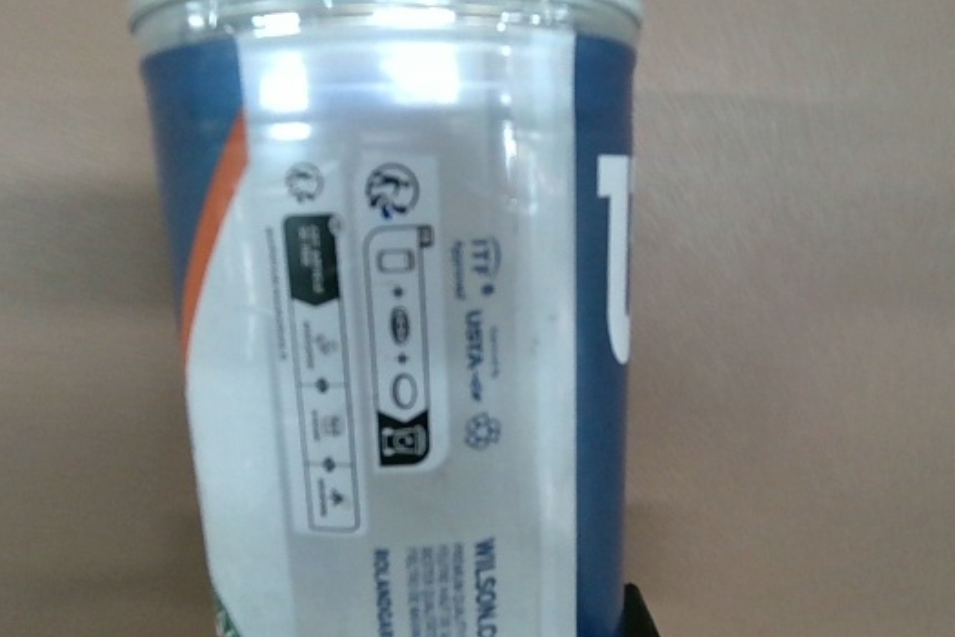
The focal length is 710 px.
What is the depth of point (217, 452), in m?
0.09
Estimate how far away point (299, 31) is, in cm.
7.8
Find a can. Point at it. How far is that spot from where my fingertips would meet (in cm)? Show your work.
Where the fingertips would meet: pixel (445, 610), depth ≈ 16.4 cm
Can: pixel (392, 131), depth ≈ 8.0 cm
Forward = object depth - fingertip depth = 8.0 - 16.4 = -8.4 cm
Right of the fingertips ≈ -0.1 cm
Down from the fingertips ≈ -8.5 cm
Distance = √(forward² + right² + down²) = √((-8.4)² + (-0.1)² + (-8.5)²) = 12.0 cm
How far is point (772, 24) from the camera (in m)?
0.15
